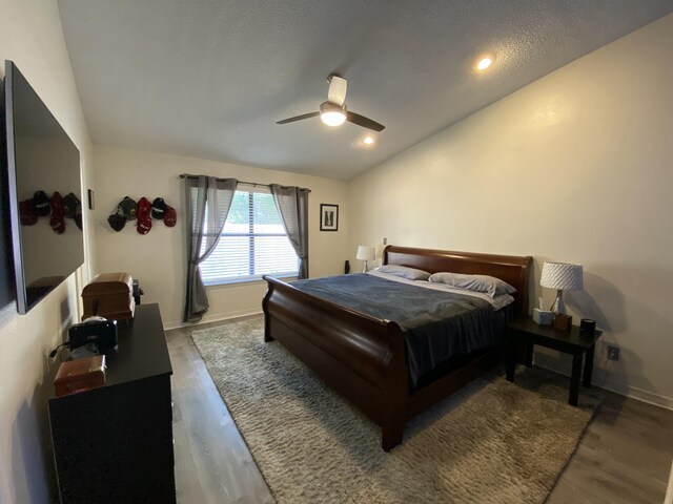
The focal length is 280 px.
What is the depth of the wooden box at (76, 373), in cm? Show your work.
Opposite edges: (53, 381), (106, 368)
Real span ~ 21.4 cm
Span in the image = sqrt((106 - 53)**2 + (381 - 368)**2) = 55 px
Depth = focal length * real span / span in the image = 280 * 21.4 / 55 = 108.9 cm
